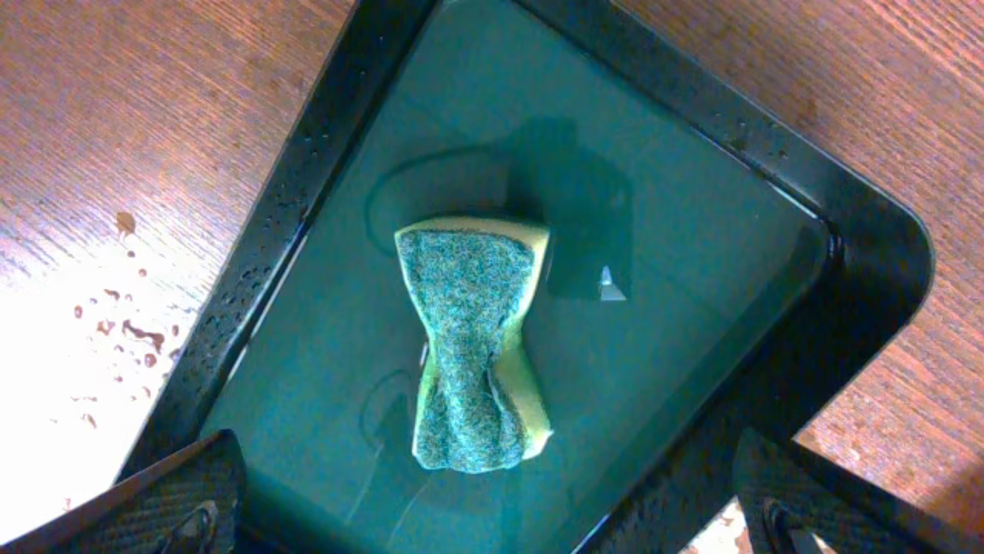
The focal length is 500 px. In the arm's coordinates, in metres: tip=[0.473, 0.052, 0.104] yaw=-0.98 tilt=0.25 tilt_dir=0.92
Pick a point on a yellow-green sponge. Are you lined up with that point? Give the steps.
Yellow-green sponge: pixel (469, 256)
Going straight down, the gripper lands at: (510, 321)
Error right in the picture ≈ -0.015 m
Error up in the picture ≈ 0.023 m
Picture right, in the arm's axes = (cos(yaw), sin(yaw)) = (cos(-0.98), sin(-0.98)) = (0.557, -0.830)
Picture up, in the arm's axes = (-sin(yaw), cos(yaw)) = (0.830, 0.557)
Move = error right × picture right + error up × picture up = -0.015 × (0.557, -0.830) + 0.023 × (0.830, 0.557) = (0.011, 0.025) m
Target = tip + move = (0.473, 0.052) + (0.011, 0.025) = (0.484, 0.077) m
Length of the move = √(0.011² + 0.025²) = 0.027 m
Lined up (within 0.02 m)? 0.027 ≥ 0.02, so no
